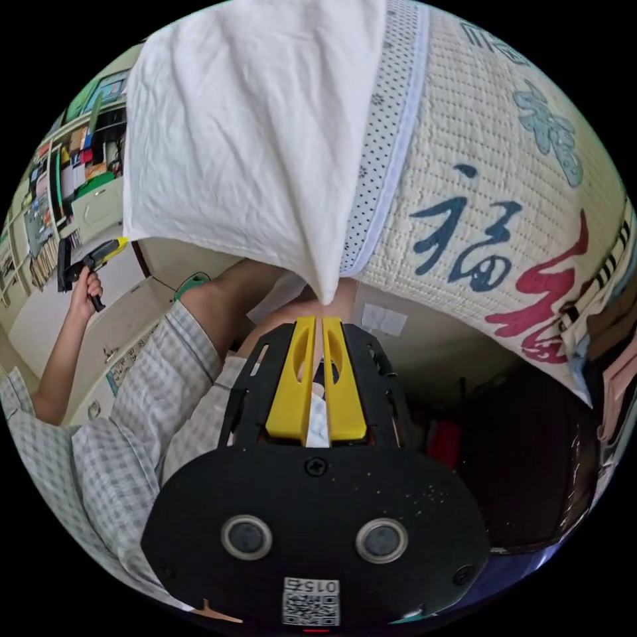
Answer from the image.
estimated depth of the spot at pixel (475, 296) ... 6.4 inches.
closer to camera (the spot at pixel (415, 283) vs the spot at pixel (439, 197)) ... The spot at pixel (439, 197).
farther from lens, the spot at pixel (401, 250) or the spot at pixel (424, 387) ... The spot at pixel (424, 387).
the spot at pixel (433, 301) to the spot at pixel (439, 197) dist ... 4.8 inches.
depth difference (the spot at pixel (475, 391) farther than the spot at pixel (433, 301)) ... 28.7 inches.
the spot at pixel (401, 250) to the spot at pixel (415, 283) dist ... 1.7 inches.
